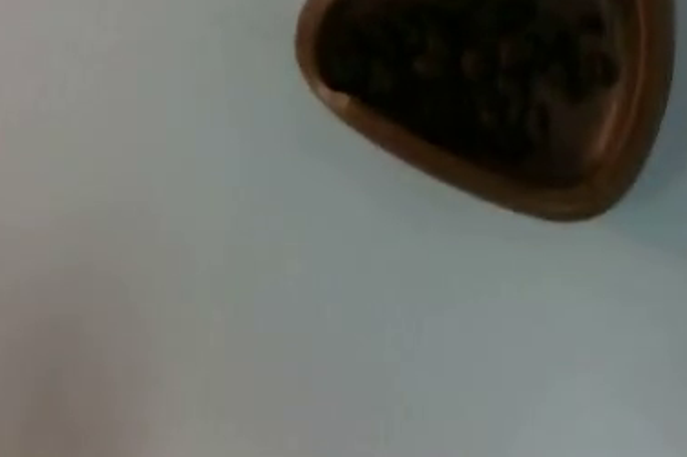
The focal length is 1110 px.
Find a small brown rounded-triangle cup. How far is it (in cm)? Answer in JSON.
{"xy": [497, 52], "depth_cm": 28.9}
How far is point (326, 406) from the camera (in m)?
0.31
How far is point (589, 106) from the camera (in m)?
0.29
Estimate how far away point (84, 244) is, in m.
0.32
